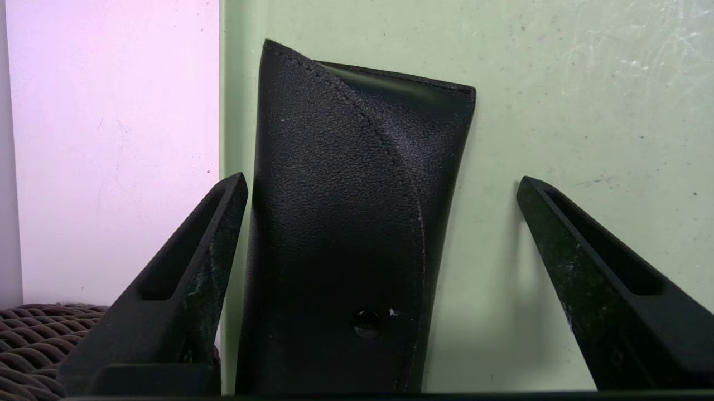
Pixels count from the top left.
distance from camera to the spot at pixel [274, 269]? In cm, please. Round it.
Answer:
12 cm
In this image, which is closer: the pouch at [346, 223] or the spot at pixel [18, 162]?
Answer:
the pouch at [346, 223]
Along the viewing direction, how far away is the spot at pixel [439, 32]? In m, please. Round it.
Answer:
0.13 m
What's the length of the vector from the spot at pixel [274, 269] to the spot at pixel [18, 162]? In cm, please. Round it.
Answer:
22 cm
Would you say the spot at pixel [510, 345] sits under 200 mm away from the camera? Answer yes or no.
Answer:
yes
